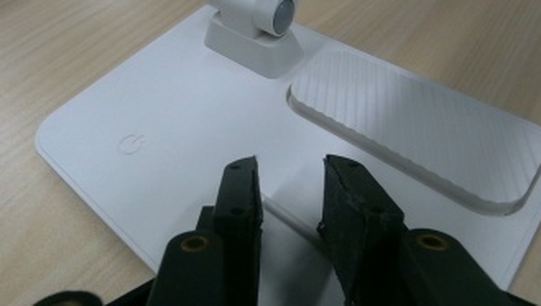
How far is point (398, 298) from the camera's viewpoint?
69 millimetres

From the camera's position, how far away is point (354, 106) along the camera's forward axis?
0.436 ft

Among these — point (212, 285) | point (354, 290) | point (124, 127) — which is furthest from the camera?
point (124, 127)

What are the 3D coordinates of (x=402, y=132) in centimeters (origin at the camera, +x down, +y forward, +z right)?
(-0.7, 12.4, 4.5)

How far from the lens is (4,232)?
0.433ft

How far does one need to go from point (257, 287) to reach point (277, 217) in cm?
4.2

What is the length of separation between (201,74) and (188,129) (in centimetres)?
3.1

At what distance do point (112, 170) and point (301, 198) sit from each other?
0.07 m

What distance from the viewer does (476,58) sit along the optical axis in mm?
181

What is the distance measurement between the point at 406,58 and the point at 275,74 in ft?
0.25

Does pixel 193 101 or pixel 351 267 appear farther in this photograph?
pixel 193 101

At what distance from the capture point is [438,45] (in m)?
0.19

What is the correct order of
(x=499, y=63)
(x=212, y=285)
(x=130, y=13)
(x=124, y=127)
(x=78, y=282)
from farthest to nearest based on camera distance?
1. (x=130, y=13)
2. (x=499, y=63)
3. (x=124, y=127)
4. (x=78, y=282)
5. (x=212, y=285)

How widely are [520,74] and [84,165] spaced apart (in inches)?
7.78

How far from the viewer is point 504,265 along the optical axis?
0.10 metres

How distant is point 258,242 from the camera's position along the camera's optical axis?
0.08m

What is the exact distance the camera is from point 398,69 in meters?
0.14

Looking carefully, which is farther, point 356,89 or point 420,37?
point 420,37

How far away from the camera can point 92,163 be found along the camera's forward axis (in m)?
0.13

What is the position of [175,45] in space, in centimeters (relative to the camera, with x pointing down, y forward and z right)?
(-5.1, 17.1, -4.6)

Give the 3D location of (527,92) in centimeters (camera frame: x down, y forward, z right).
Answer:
(-2.7, 16.4, 11.6)

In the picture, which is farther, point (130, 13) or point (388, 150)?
point (130, 13)

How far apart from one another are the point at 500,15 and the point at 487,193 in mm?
143
